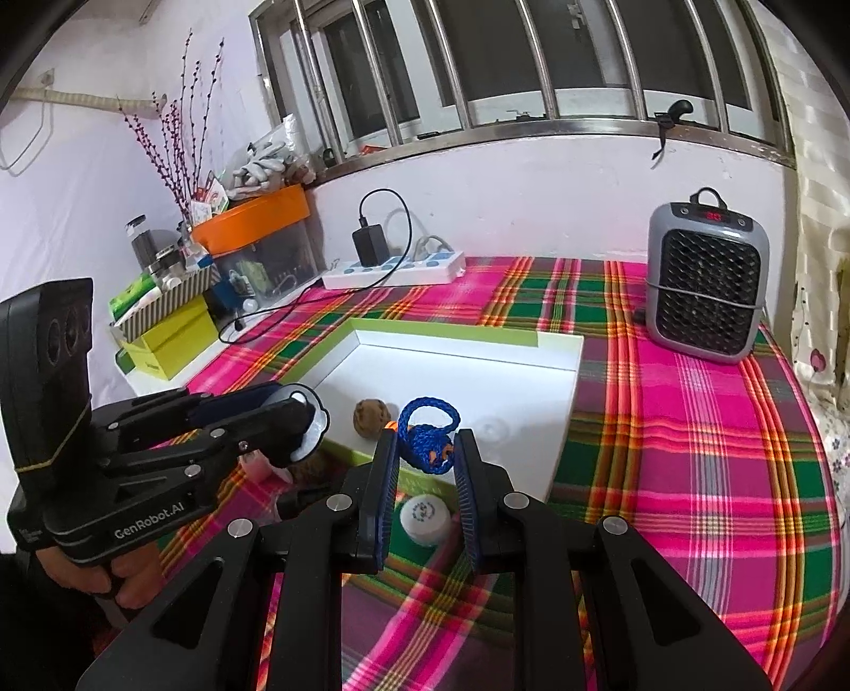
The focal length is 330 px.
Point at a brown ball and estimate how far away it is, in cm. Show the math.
Position in the image: (370, 413)
Edge pixels: (371, 399), (371, 439)
Size in the image = 439 − 399 = 40 px
Physical size ≈ 3.0 cm
Distance from the camera = focal length × physical size / size in the image = 330 × 3.0 / 40 = 24.8 cm
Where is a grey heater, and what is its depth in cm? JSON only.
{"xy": [695, 305], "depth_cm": 19.7}
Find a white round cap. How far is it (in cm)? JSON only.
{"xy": [426, 519], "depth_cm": 16.2}
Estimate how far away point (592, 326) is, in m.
0.301
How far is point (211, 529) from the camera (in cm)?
19.3
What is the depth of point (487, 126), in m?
0.407
